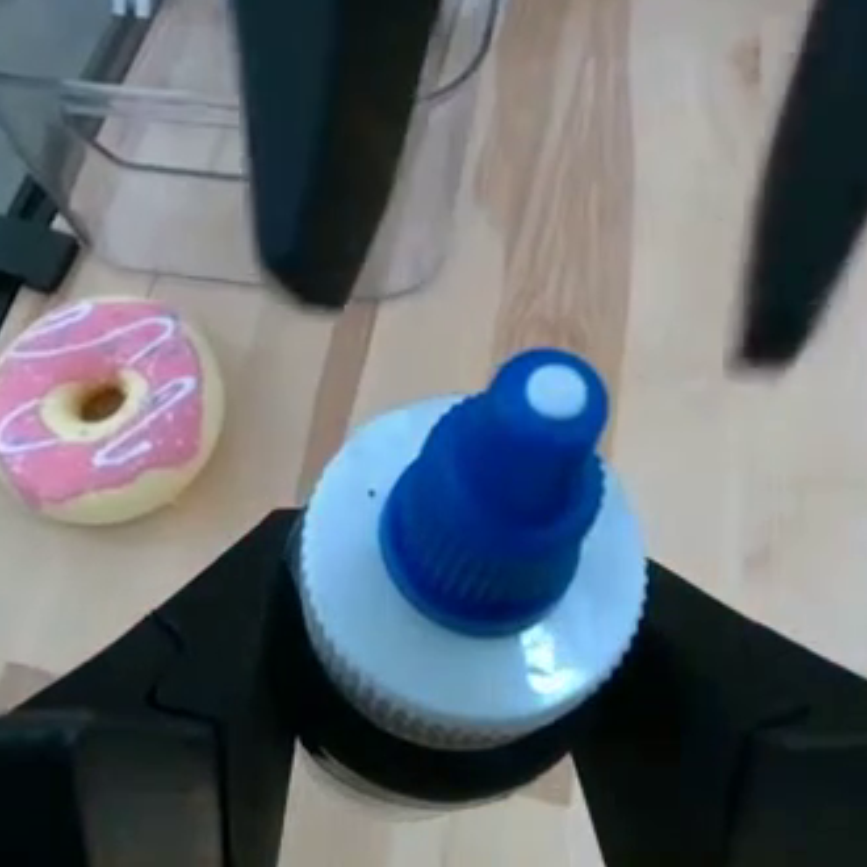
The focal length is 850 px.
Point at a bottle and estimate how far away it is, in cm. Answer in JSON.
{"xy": [468, 566], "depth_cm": 6.6}
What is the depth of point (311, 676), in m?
0.082
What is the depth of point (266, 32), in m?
0.065
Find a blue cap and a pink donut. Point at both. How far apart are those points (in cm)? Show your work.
Blue cap: at (492, 503), depth ≈ 6.3 cm
Pink donut: at (101, 400), depth ≈ 29.3 cm
Offset in the image plane ≈ 9.5 cm
Depth offset = 29.3 − 6.3 = 23.0 cm
Total distance = √(offset in the image plane² + depth offset²) = √(9.5² + 23.0²) = 24.9 cm
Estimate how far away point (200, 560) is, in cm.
28.3
